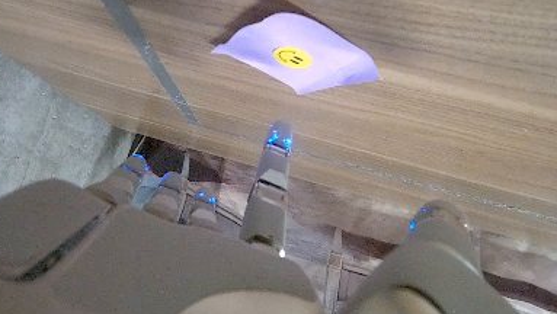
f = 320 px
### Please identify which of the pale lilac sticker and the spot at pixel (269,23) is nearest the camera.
The spot at pixel (269,23)

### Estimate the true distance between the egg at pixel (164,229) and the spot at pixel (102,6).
I'd need a view that shows the egg, and this one doesn't.

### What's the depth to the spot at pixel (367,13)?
148 mm

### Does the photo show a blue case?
No

